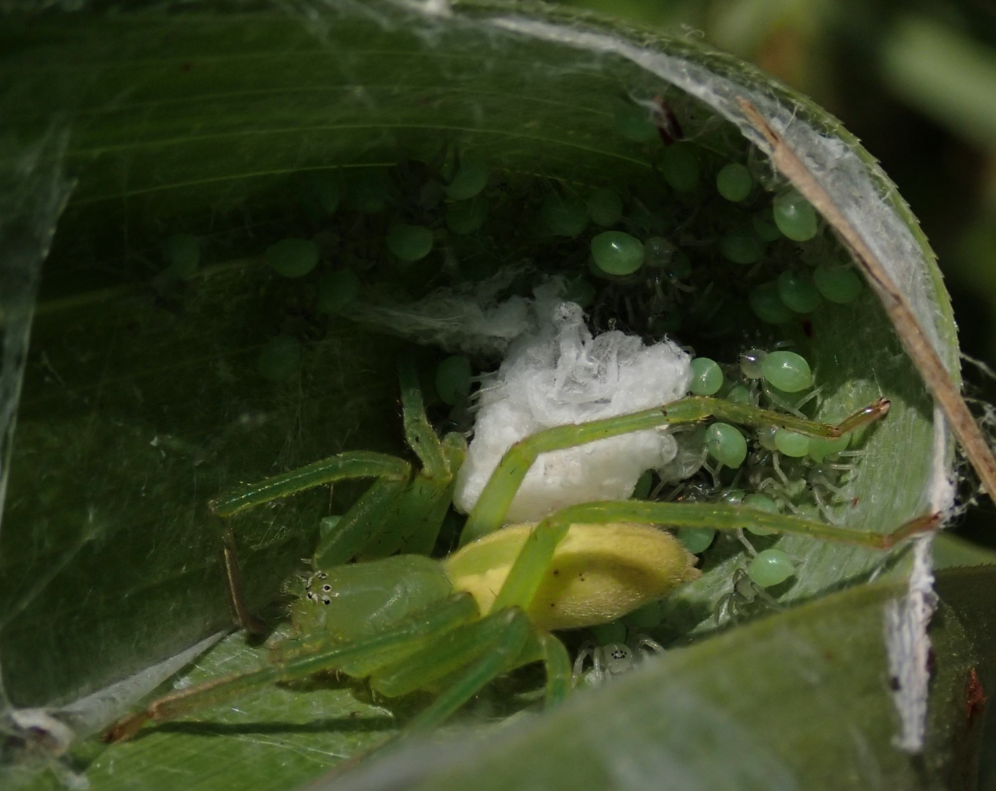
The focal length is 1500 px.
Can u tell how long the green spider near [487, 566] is around 4.0 cm
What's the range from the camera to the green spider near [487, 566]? around 7.2 cm
